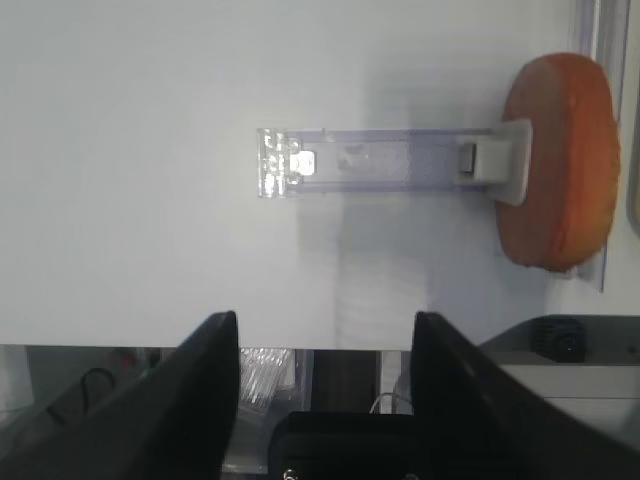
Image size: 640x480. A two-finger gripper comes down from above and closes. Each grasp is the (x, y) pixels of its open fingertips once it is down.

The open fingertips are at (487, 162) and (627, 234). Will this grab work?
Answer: Yes

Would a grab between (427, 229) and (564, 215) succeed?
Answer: No

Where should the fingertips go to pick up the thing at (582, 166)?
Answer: [[500, 73], [630, 165]]

